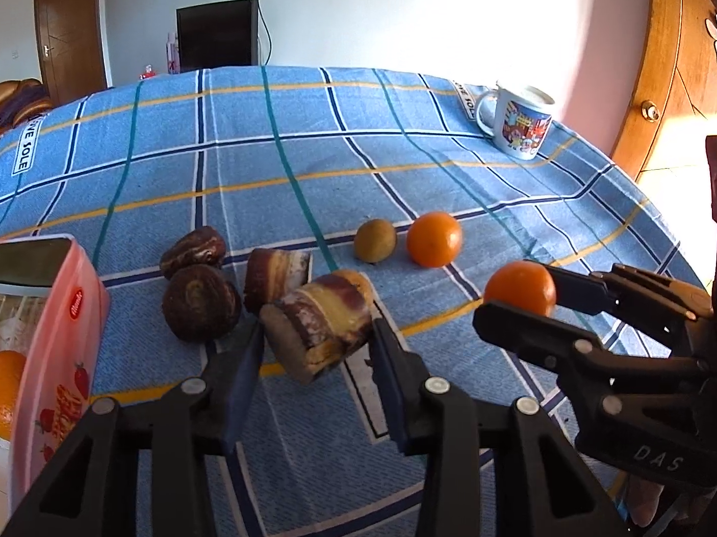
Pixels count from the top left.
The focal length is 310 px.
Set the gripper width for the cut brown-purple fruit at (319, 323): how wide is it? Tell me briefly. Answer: 0.037 m or so.
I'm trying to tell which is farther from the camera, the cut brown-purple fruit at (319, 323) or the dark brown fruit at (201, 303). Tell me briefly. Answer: Farther: the dark brown fruit
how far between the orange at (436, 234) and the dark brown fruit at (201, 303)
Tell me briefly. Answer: Roughly 0.137 m.
